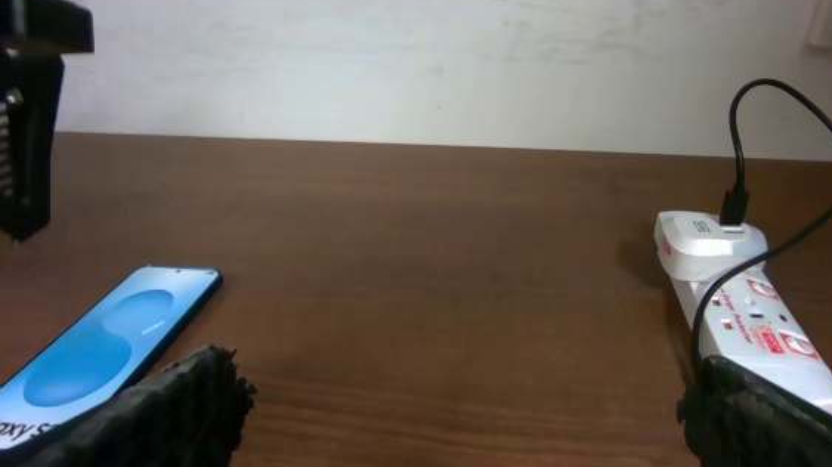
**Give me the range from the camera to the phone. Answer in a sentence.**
From where the picture was taken, the phone is about 306 mm away.

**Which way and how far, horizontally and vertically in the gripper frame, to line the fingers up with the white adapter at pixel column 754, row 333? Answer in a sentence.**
To line the gripper up with the white adapter at pixel column 754, row 333 in its own frame, it should move 180 mm right and 131 mm down.

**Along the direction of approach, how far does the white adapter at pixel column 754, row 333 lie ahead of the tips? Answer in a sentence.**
Along the tool axis, the white adapter at pixel column 754, row 333 sits beyond the tool tip by 169 mm.

